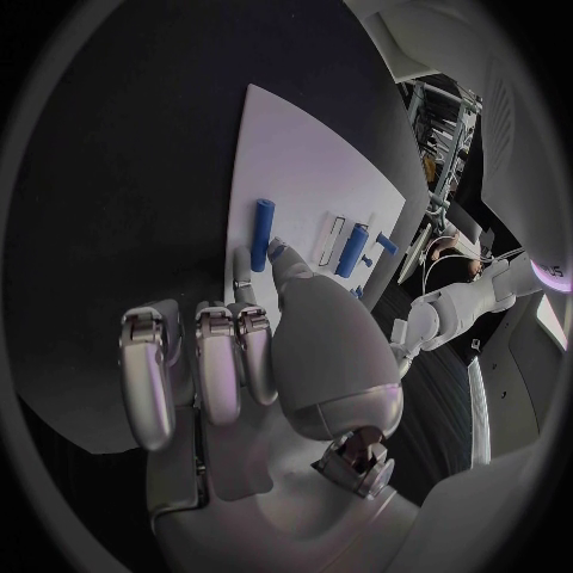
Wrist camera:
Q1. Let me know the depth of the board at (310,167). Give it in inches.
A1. 5.1 in

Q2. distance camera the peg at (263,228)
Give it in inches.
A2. 4.6 in

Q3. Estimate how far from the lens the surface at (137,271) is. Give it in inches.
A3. 3.5 in

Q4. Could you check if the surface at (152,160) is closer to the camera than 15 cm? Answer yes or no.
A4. Yes

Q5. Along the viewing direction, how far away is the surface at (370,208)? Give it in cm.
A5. 21.8 cm

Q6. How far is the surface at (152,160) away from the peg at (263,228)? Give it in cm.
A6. 8.5 cm

